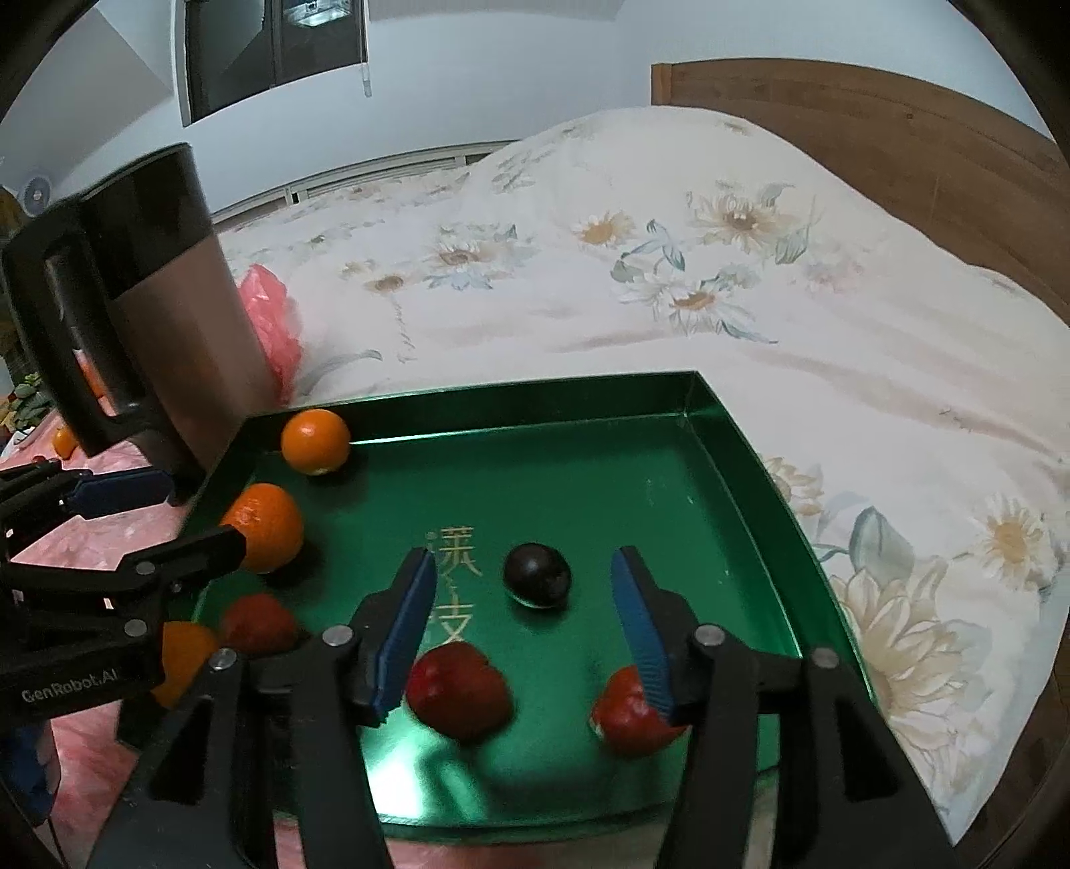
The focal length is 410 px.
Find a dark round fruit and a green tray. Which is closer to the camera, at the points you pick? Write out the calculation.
Dark round fruit: pixel (537, 574), depth: about 14.8 cm
Green tray: pixel (748, 454), depth: about 18.3 cm
Comparison: 14.8 < 18.3
Closer to the camera: dark round fruit
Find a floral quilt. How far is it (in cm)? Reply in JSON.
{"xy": [669, 267], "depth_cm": 39.9}
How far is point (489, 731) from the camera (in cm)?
12.4
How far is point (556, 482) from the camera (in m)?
0.21
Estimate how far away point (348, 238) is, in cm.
61.7
